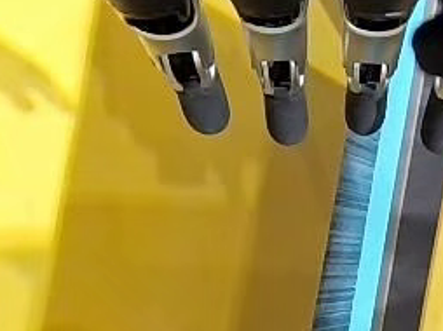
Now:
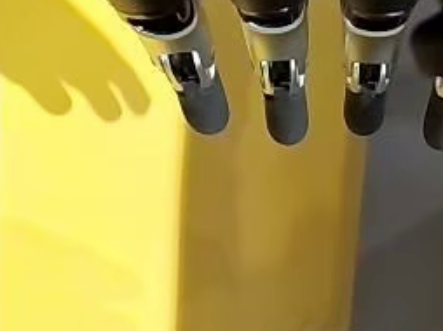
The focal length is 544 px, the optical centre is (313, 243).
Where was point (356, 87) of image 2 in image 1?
on the gripper
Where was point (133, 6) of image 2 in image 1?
on the gripper
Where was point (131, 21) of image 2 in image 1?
on the gripper
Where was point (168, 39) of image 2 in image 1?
on the gripper
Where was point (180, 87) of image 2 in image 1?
on the gripper
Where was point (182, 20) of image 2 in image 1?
on the gripper
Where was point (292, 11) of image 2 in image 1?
on the gripper
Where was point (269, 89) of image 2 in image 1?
on the gripper
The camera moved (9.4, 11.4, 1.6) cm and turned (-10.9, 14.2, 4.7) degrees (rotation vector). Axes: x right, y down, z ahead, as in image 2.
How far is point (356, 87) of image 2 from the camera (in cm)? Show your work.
Same point in image 1: it moves with the camera, so can't triangulate
Depth ≈ 17.3 cm
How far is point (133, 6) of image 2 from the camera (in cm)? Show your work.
Same point in image 1: it moves with the camera, so can't triangulate
Depth ≈ 11.2 cm
